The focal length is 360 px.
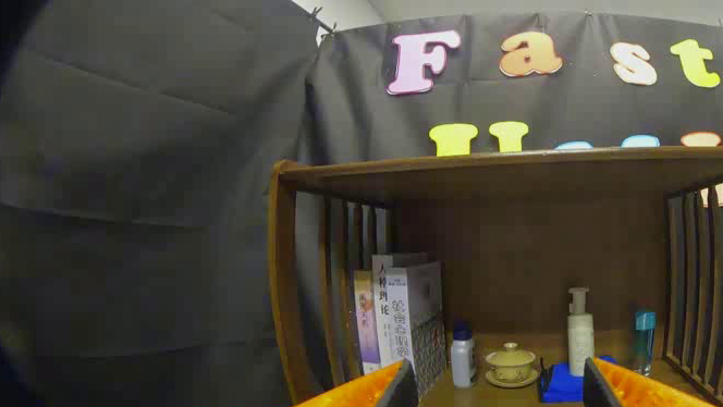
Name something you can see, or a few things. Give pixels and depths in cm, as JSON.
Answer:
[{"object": "wooden cabinet", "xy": [523, 243], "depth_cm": 58.3}]

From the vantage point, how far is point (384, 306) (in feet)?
1.676

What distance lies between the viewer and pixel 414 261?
565mm

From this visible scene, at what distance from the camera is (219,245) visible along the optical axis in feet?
3.213

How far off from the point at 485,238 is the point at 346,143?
2.693 ft

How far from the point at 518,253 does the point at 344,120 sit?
0.955 m

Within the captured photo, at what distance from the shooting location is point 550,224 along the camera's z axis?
0.563 metres

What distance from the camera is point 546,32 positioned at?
3.837 feet

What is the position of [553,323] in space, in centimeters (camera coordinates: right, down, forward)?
(32.7, 25.3, 53.5)

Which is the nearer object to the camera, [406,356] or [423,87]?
[406,356]

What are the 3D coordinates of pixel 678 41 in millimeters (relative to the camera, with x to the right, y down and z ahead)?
(1228, -845, 905)

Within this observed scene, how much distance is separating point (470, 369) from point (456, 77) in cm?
116.0

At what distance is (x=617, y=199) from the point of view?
508mm

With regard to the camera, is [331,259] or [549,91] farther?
[549,91]

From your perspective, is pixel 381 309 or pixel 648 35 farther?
pixel 648 35

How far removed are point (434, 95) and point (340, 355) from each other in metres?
1.087

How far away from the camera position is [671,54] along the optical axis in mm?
912

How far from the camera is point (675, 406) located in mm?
61
